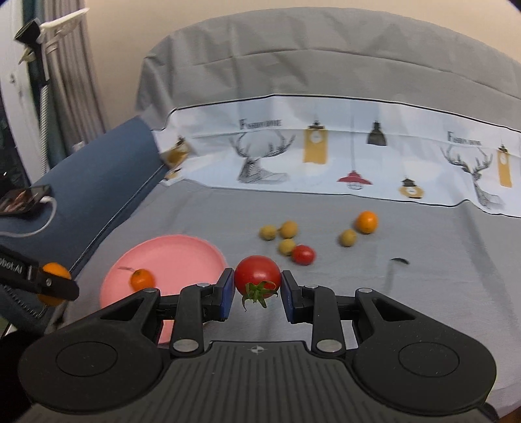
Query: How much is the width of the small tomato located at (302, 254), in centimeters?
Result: about 3.7 centimeters
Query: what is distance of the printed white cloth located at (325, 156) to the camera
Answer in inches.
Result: about 23.4 inches
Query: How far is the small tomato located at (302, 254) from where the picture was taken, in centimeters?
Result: about 35.2 centimeters
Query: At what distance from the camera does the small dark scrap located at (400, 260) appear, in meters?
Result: about 0.337 meters
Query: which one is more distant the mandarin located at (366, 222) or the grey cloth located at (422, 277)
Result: the mandarin
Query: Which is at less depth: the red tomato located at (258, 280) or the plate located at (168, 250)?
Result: the red tomato
